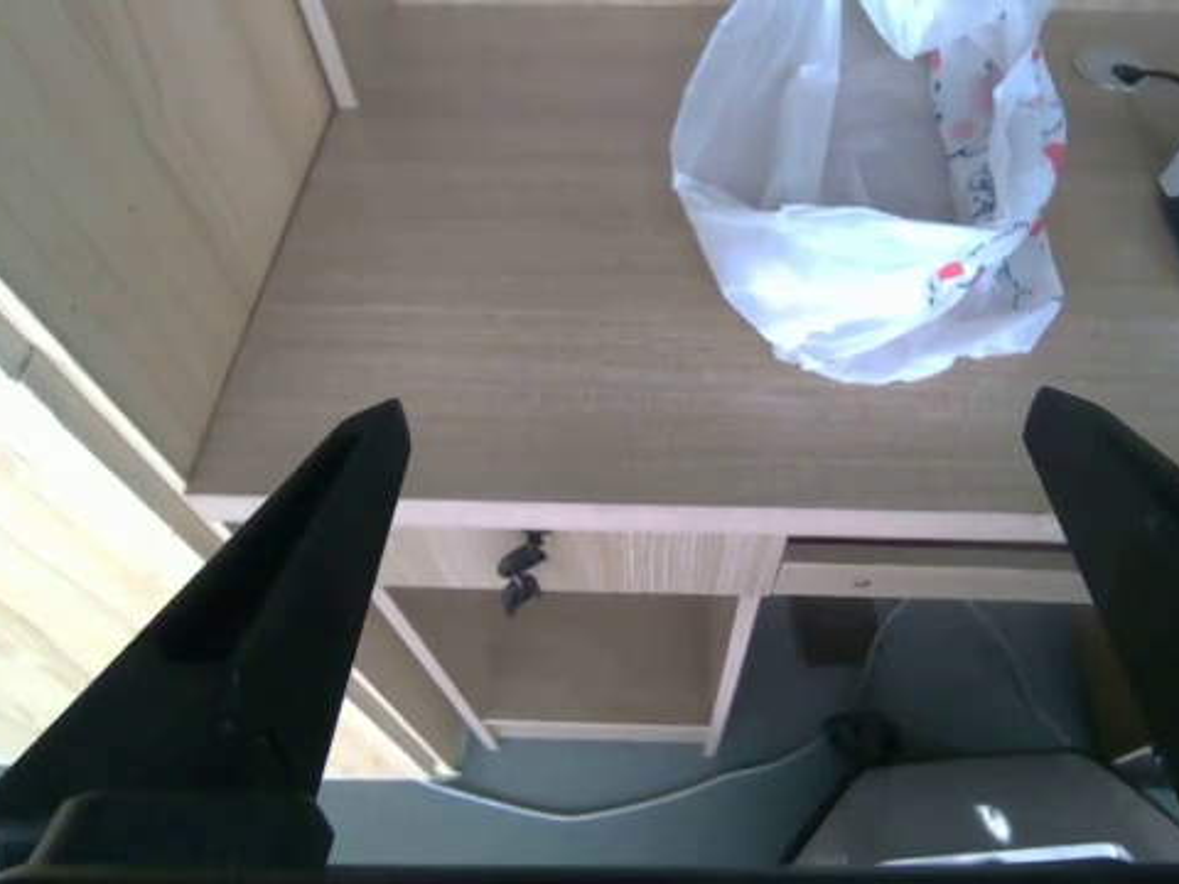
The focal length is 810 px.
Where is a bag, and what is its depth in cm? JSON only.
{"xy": [865, 160], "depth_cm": 55.4}
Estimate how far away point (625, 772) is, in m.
1.03
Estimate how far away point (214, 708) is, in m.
0.08
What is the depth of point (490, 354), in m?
0.47
